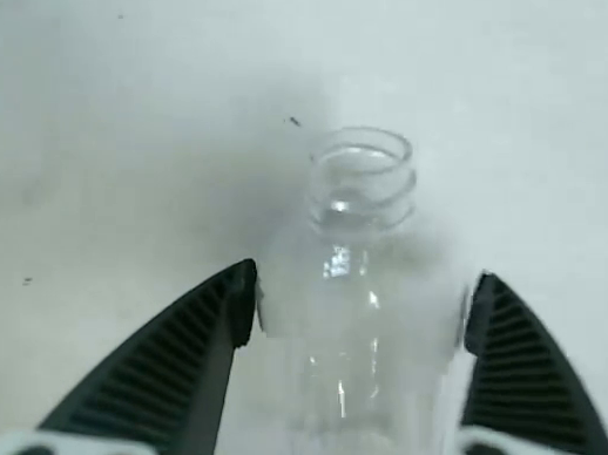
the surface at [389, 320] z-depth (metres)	0.140
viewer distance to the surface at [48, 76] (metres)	0.119
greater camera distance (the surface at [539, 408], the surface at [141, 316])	surface at [141, 316]
